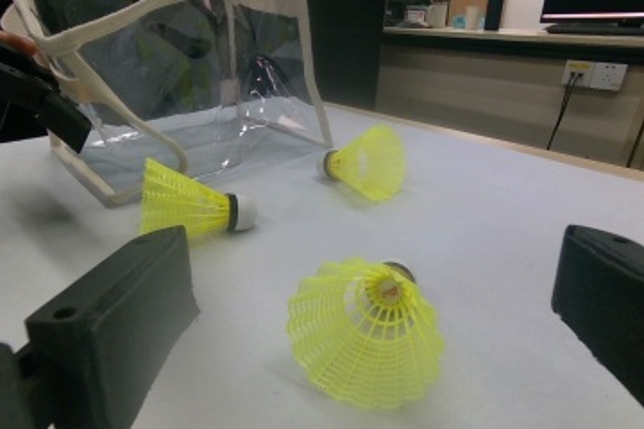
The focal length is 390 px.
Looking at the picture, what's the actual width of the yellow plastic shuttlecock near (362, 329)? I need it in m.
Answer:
About 0.063m across.
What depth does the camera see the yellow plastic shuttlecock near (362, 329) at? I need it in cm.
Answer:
I'd estimate 19.3cm.
